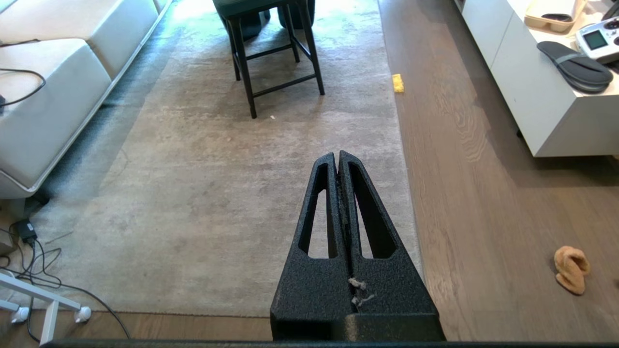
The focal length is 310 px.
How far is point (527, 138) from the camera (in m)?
1.253
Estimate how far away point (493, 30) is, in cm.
149.5
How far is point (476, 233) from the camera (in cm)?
116.6
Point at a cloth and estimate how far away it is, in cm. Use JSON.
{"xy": [572, 262], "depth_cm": 100.8}
